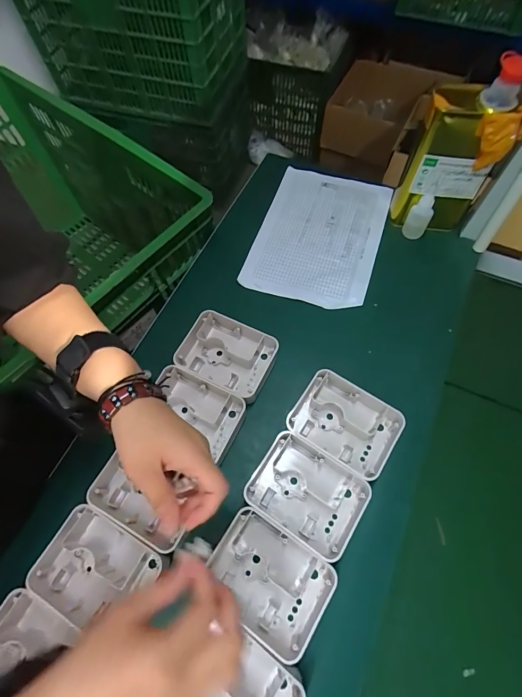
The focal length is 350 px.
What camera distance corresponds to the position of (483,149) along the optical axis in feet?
1.479

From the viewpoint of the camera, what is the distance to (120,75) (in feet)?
4.039

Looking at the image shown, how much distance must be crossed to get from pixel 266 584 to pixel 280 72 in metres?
1.704

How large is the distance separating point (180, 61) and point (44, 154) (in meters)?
0.518

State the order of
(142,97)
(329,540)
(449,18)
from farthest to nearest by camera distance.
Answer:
1. (142,97)
2. (449,18)
3. (329,540)

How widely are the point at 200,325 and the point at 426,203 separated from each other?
39.3 centimetres

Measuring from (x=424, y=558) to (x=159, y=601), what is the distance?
349 mm

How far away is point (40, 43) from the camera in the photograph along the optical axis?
1.262 m

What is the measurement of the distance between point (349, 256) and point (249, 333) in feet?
0.739

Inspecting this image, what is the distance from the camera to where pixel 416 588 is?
0.417 m

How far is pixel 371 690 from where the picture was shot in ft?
1.225

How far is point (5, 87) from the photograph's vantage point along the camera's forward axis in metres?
0.784

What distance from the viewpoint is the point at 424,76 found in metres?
1.103

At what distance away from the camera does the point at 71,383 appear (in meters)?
0.298

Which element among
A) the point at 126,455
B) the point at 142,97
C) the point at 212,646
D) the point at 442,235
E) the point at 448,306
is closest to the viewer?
the point at 212,646

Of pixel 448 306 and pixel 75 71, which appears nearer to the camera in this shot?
pixel 448 306

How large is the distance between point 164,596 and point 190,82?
1423 millimetres

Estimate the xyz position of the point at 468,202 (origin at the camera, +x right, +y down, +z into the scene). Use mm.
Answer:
(322, -226, 542)

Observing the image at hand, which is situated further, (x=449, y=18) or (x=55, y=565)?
(x=449, y=18)

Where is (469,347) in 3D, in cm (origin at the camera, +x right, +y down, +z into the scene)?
(36.0, -0.2, 60.2)

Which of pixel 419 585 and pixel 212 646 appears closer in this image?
pixel 212 646

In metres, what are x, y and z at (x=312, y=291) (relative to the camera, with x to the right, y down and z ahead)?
(0.084, -0.094, 0.570)

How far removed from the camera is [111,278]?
0.505 meters
